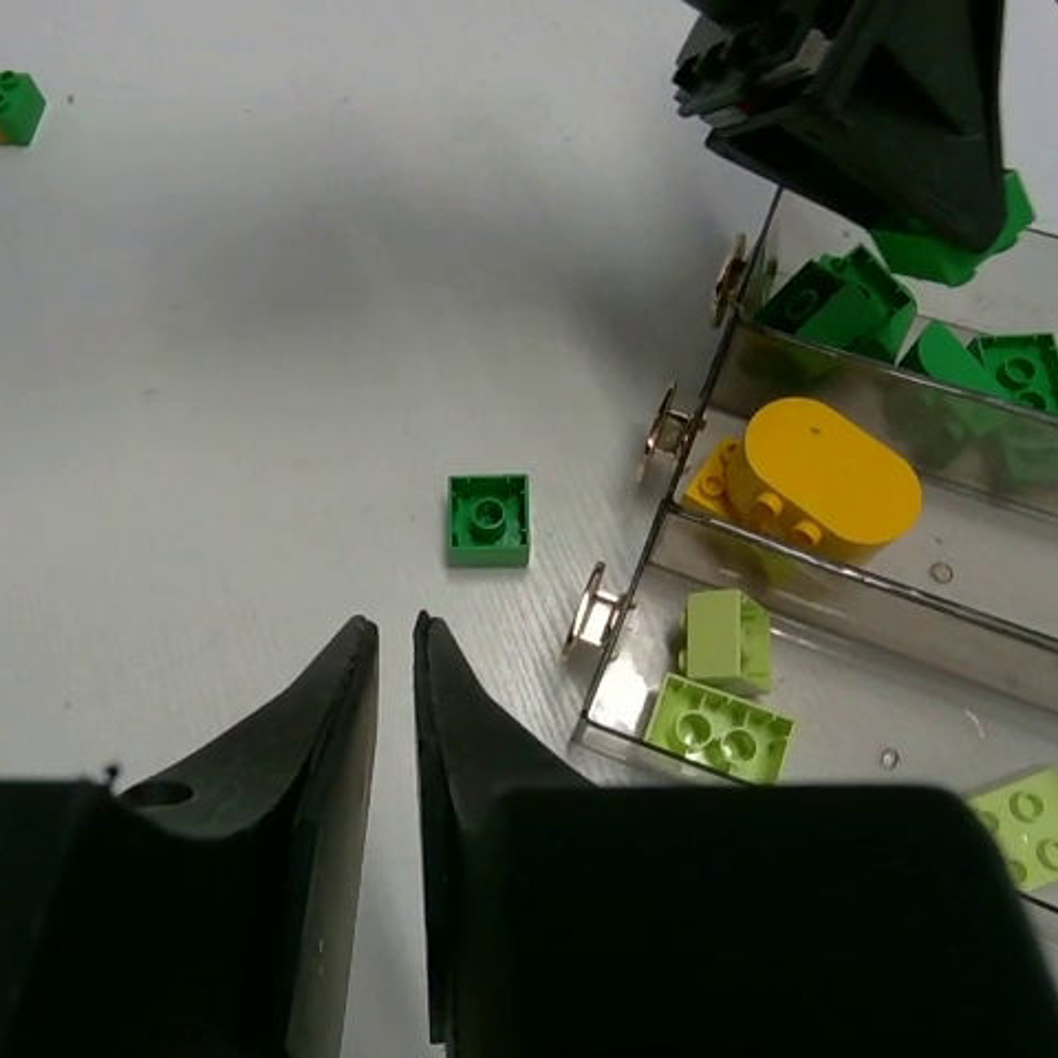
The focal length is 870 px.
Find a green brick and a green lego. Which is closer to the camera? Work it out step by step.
Green brick: pixel (728, 627), depth ≈ 30.2 cm
Green lego: pixel (3, 104), depth ≈ 44.2 cm
Depths: 30.2 < 44.2
Answer: green brick
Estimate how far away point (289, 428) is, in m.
0.39
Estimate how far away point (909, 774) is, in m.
0.31
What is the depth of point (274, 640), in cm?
35.2
